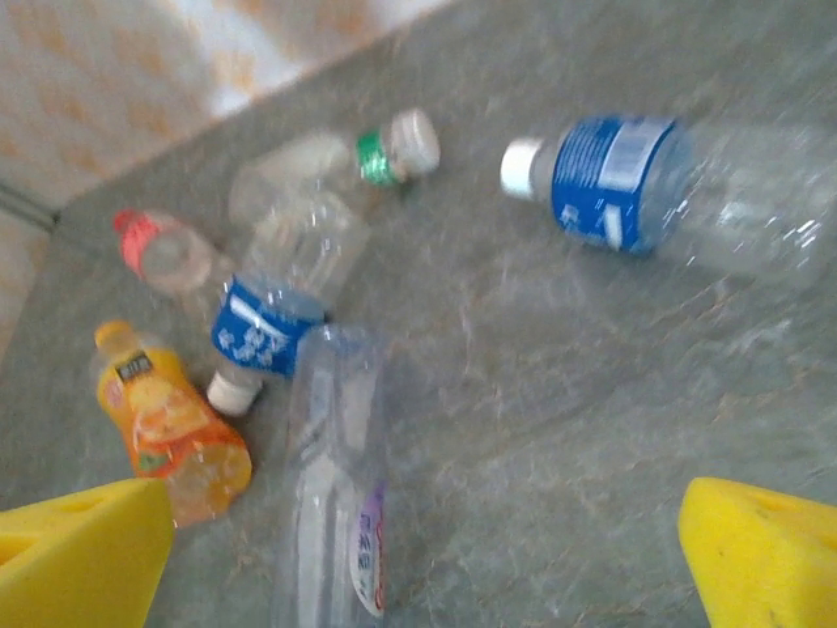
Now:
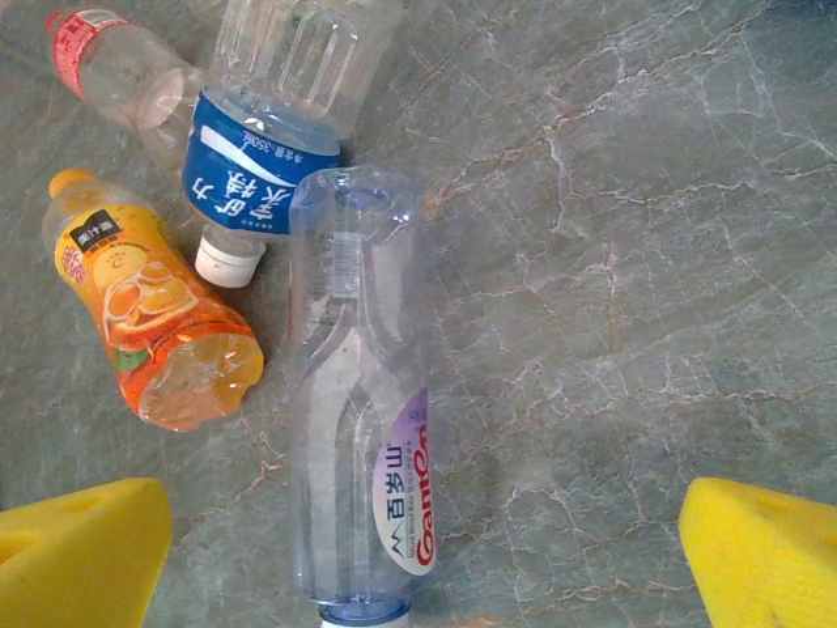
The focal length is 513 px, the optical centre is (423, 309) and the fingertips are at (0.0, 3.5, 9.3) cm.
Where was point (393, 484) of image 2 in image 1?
[363, 543]
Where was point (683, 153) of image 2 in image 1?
[539, 327]
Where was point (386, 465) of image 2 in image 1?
[359, 527]
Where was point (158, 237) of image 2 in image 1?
[179, 374]
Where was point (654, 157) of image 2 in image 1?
[523, 329]
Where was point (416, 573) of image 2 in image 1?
[373, 614]
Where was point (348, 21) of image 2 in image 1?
[336, 236]
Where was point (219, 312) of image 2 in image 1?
[224, 429]
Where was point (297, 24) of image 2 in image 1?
[303, 237]
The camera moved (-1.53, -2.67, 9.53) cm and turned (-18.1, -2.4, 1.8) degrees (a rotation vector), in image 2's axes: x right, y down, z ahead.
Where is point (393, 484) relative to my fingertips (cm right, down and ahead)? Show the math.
Same point in image 1: (363, 543)
Lens distortion: small
Corrected for the turn = (363, 543) rotated by (18.1, 2.4, -1.8) degrees = (393, 367)
Parallax in y = 367 - 484 = -117 px
Pixels from centre = 367 - 309 = 58 px
Depth = (focal length · move down - pixels from centre · move ahead) / parallax = (513 · (-2.67) - 58 · 9.53) / (-117) = (-1369.71 - 552.74) / (-117) = -1922.45 / (-117) = 16.4 cm
Right of the camera = (x - centre x) · depth / focal length = (393 - 423) · 16.4 / 513 = -1.0 cm
Down from the camera = (y - centre y) · depth / focal length = (484 - 309) · 16.4 / 513 = 5.6 cm
From the fingertips = (right, down, depth) - fingertips = (-1.0, 5.6, 16.4) - (0.0, 3.5, 9.3) = (-1.0, 2.1, 7.1) cm
Is that point where the fingertips would close? no
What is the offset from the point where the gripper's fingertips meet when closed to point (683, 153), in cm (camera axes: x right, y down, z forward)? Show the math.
Same point in image 1: (539, 327)
Lens distortion: small
Corrected for the turn = (539, 327) rotated by (18.1, 2.4, -1.8) degrees = (565, 156)
Parallax in x = 565 - 683 = -118 px
Pixels from centre = 565 - 423 = 142 px
Depth = (focal length · move right - pixels from centre · move ahead) / parallax = (513 · (-1.53) - 142 · 9.53) / (-118) = (-784.89 - 1353.26) / (-118) = -2138.15 / (-118) = 18.1 cm
Right of the camera ≈ 9.3 cm
Down from the camera ≈ -5.6 cm
From the fingertips = (right, down, depth) - fingertips = (9.3, -5.6, 18.1) - (0.0, 3.5, 9.3) = (9.3, -9.1, 8.8) cm
Is that point where the fingertips would close? no
